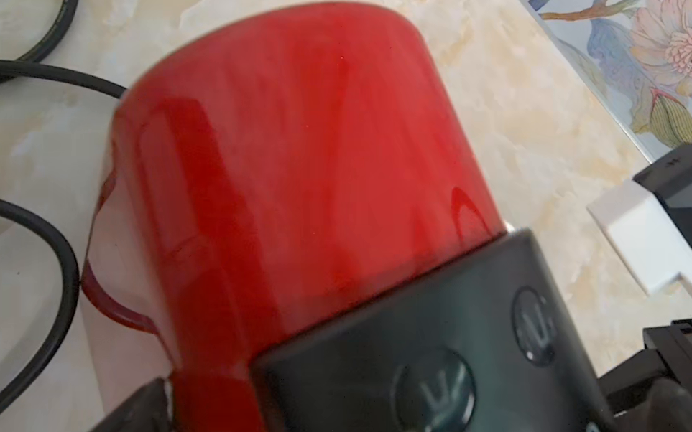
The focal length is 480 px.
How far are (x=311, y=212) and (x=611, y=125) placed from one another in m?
0.44

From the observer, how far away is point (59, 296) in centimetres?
24.2

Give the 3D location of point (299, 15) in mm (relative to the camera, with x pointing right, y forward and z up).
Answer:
(-8, 88, 35)

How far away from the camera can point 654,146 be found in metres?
0.51

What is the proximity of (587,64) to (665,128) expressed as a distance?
10.6 cm

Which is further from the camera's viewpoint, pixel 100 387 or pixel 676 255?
pixel 100 387

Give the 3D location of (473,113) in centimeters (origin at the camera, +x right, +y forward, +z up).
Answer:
(10.3, 36.8, 7.7)

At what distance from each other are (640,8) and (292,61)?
48.9 centimetres

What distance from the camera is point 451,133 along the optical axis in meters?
0.10

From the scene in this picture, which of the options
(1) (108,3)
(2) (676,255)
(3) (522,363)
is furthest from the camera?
(1) (108,3)

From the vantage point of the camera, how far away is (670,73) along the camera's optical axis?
447 millimetres

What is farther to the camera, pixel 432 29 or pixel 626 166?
pixel 626 166

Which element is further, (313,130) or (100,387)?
(100,387)

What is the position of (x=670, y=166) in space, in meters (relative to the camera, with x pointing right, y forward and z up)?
(0.115, 0.157, 0.016)

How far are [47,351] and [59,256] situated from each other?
0.126ft

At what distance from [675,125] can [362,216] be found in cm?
53.6

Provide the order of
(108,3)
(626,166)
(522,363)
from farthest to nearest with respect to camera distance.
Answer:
(626,166)
(108,3)
(522,363)

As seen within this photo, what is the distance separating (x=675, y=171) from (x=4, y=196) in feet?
0.92

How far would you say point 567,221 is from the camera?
373 millimetres

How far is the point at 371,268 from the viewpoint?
0.08 meters

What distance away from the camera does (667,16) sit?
1.368ft

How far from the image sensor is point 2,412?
224mm

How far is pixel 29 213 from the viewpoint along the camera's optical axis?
9.50 inches
